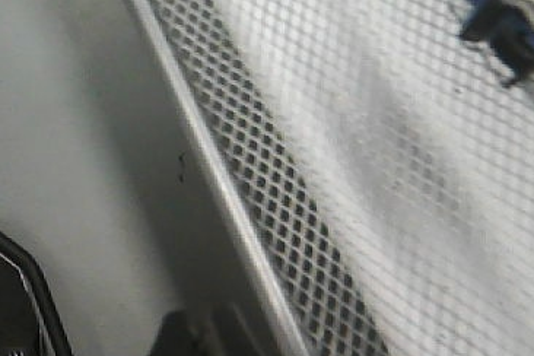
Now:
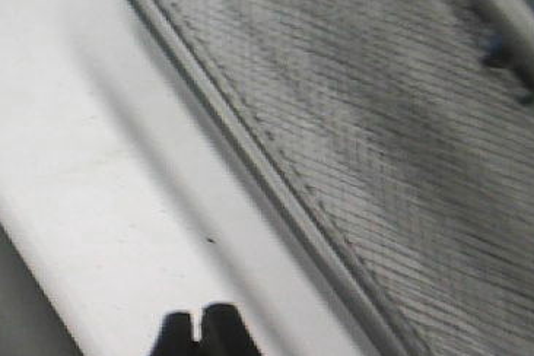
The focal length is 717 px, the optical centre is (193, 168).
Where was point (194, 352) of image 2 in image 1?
on the gripper
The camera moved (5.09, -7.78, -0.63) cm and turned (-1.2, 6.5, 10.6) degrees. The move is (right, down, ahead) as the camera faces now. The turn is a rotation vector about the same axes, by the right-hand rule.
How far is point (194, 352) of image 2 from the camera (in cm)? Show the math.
Same point in image 1: it moves with the camera, so can't triangulate
Estimated depth ≈ 9.6 cm
